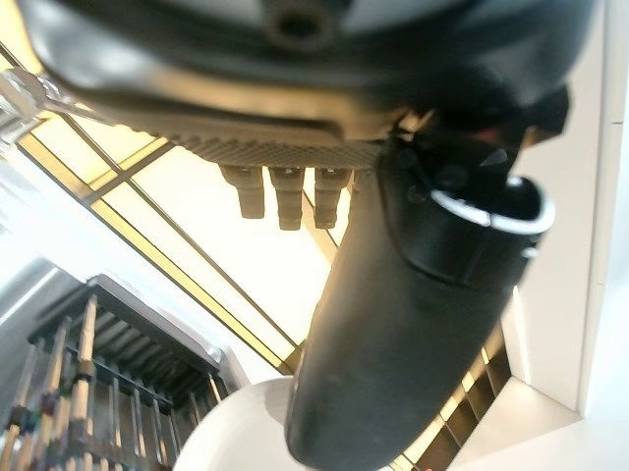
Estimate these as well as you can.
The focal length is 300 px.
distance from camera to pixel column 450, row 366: 6.5 cm.
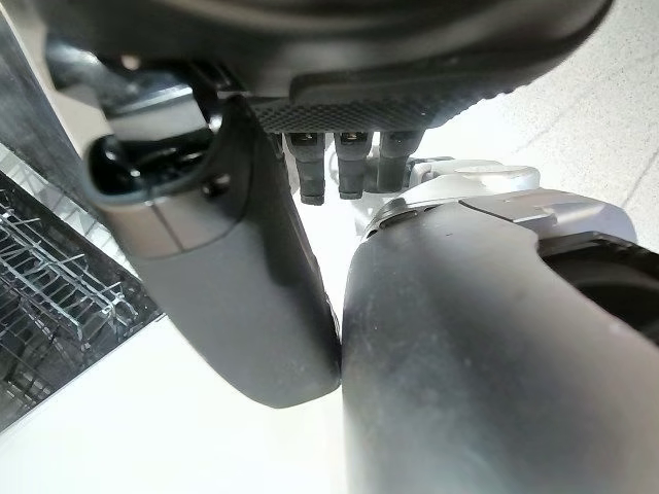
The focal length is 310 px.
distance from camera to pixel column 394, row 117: 7.1 cm.
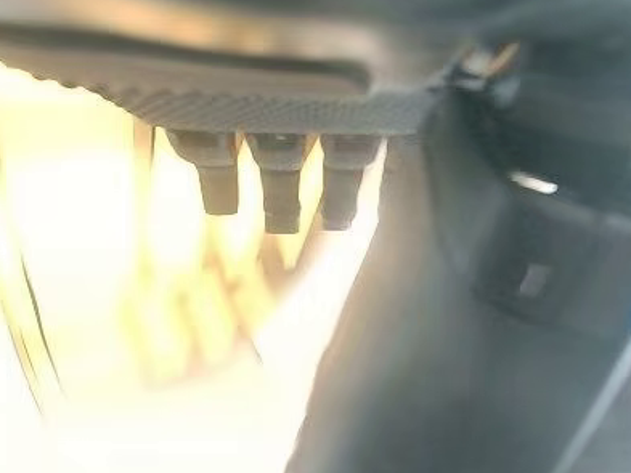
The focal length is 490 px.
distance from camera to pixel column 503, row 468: 6.8 cm.
